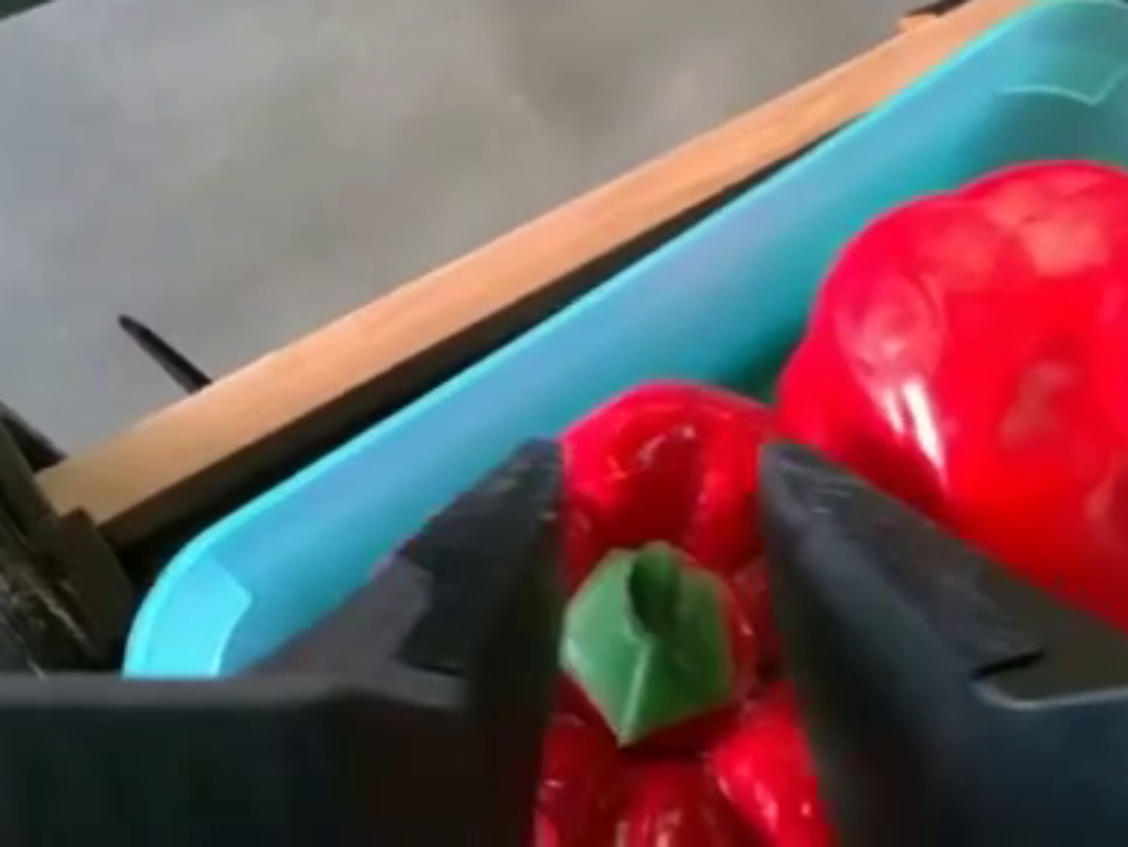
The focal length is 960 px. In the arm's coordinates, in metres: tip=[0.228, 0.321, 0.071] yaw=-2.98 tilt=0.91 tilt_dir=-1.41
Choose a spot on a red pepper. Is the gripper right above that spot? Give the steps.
Red pepper: pixel (1070, 374)
Going straight down, the gripper lands at: (671, 511)
Offset right in the picture ≈ 0.053 m
Offset up in the picture ≈ 0.018 m
Picture right, in the arm's axes = (cos(yaw), sin(yaw)) = (cos(-2.98), sin(-2.98)) = (-0.987, -0.161)
Picture up, in the arm's axes = (-sin(yaw), cos(yaw)) = (0.161, -0.987)
Move = offset right · picture right + offset up · picture up = 0.053 · (-0.987, -0.161) + 0.018 · (0.161, -0.987) = (-0.049, -0.026) m
New position = tip + move = (0.228, 0.321) + (-0.049, -0.026) = (0.179, 0.295) m
Length of the move = √((-0.049)² + (-0.026)²) = 0.055 m
Lined up (within 0.02 m)? 0.055 ≥ 0.02, so no
